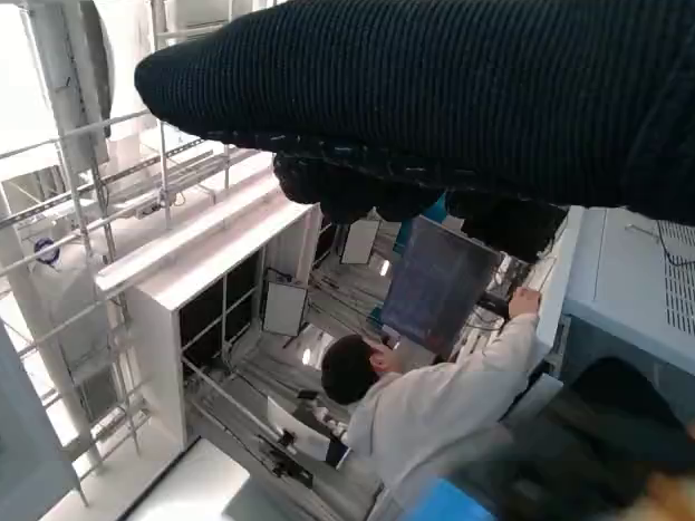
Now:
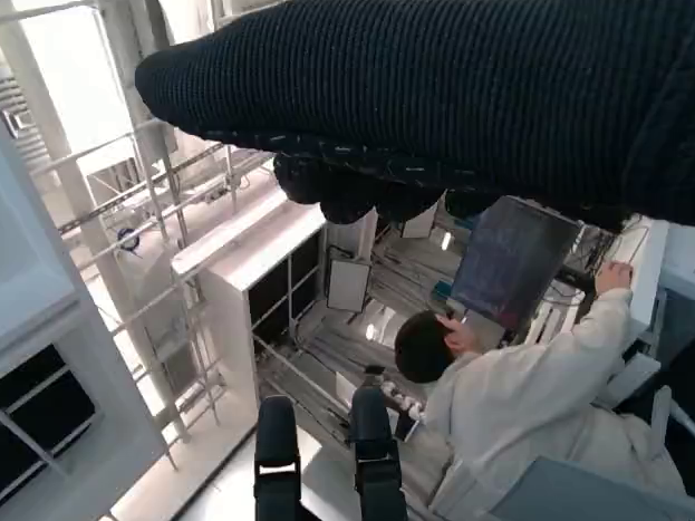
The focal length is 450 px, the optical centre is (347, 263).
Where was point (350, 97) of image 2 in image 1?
on the gripper
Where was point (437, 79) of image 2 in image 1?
on the gripper
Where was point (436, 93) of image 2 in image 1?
on the gripper
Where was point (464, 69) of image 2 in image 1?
on the gripper
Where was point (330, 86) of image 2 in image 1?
on the gripper
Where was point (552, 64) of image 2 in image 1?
on the gripper
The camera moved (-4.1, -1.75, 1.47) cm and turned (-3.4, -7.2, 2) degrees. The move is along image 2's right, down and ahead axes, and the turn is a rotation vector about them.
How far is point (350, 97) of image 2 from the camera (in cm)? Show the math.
Same point in image 1: it moves with the camera, so can't triangulate
Depth by eye ≈ 6.8 cm
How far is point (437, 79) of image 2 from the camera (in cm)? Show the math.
Same point in image 1: it moves with the camera, so can't triangulate
Depth by eye ≈ 6.2 cm
